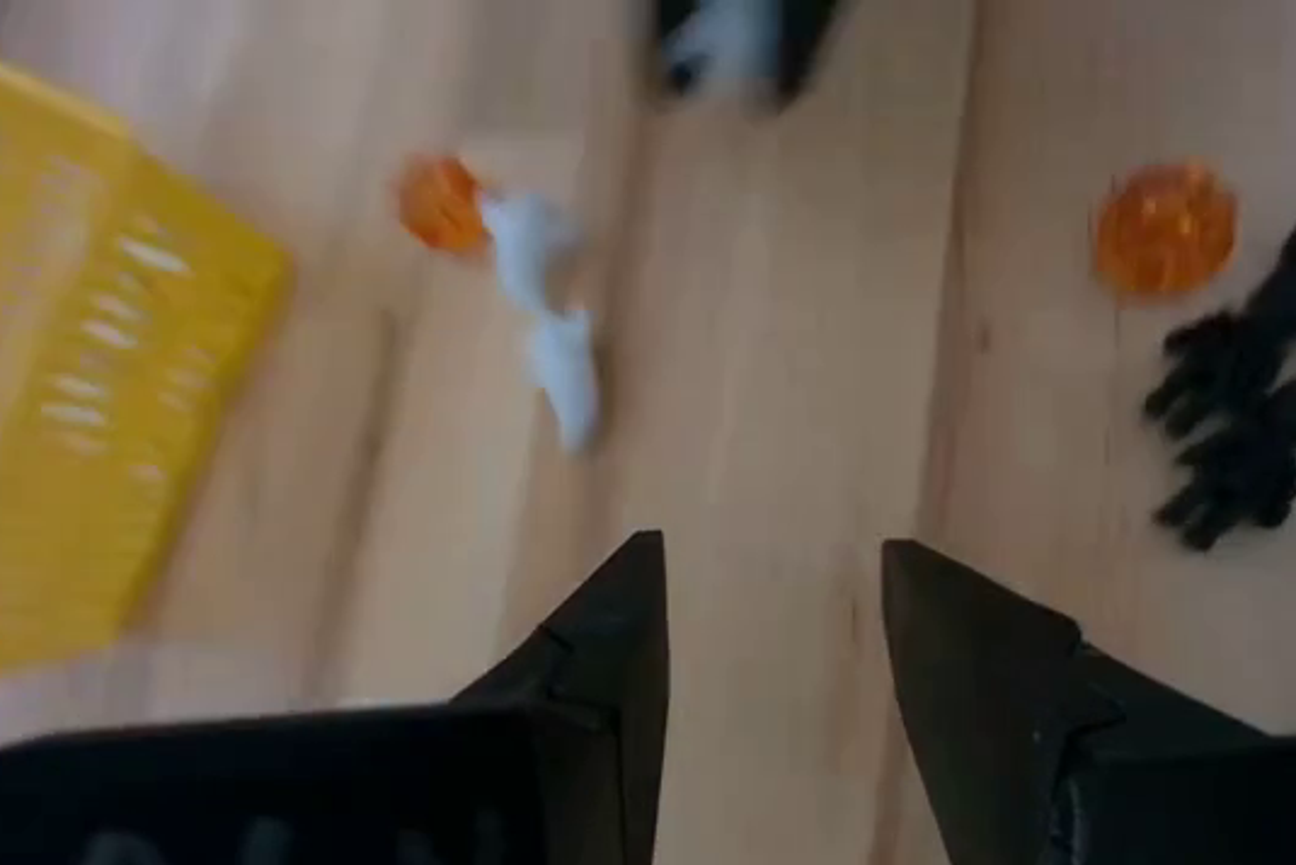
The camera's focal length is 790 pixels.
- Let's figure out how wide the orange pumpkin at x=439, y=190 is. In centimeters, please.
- ~2.0 centimeters
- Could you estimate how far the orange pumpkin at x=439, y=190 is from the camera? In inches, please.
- ~7.7 inches
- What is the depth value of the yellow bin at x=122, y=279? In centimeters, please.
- ~18.2 centimeters
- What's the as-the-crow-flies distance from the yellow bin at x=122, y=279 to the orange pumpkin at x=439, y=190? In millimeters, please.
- ~75 millimeters
